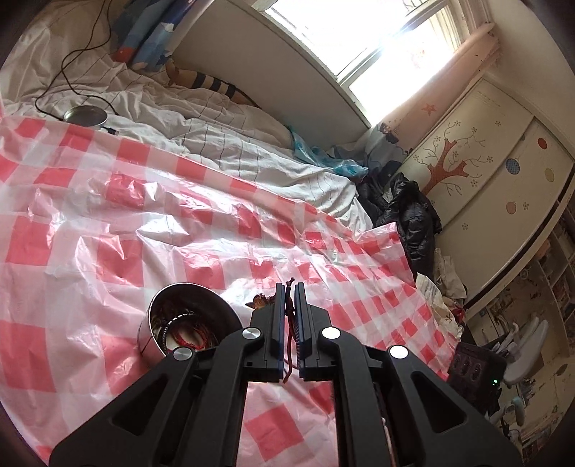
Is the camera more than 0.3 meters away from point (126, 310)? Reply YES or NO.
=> NO
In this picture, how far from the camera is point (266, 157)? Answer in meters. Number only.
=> 0.628
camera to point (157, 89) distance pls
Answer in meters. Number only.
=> 0.470
